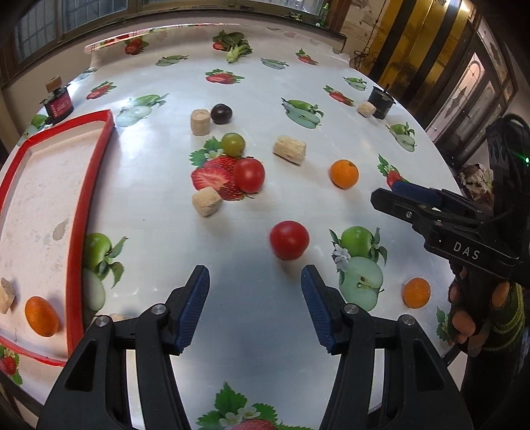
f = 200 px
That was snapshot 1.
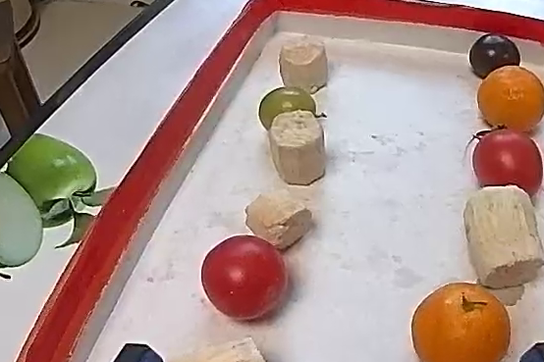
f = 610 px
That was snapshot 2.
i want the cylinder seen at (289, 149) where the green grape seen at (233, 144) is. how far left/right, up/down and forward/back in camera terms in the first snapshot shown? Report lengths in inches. left 2.4in, then up 0.1in, then back 0.3in
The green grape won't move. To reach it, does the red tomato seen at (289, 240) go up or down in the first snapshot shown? up
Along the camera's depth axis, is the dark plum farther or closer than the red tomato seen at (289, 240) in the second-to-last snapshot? farther
